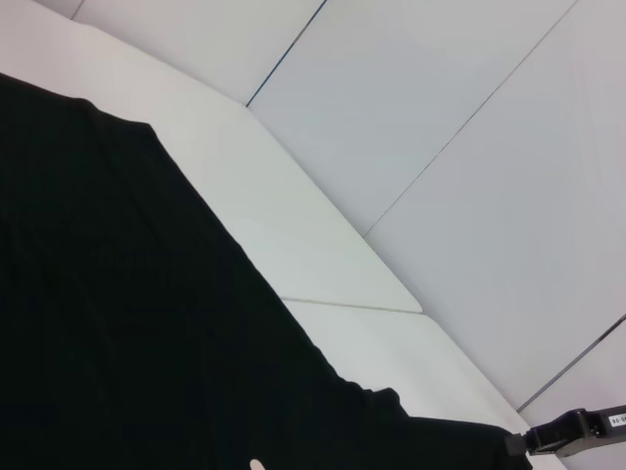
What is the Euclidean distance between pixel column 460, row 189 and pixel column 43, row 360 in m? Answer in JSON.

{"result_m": 0.754}

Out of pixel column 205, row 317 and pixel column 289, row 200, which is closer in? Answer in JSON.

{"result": "pixel column 205, row 317"}

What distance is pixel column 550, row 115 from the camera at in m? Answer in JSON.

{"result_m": 0.910}

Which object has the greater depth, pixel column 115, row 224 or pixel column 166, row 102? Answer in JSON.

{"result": "pixel column 166, row 102"}

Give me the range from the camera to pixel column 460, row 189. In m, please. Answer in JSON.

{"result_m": 0.976}

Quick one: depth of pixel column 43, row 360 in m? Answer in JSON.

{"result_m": 0.351}

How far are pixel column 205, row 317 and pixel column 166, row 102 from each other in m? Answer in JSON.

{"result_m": 0.486}

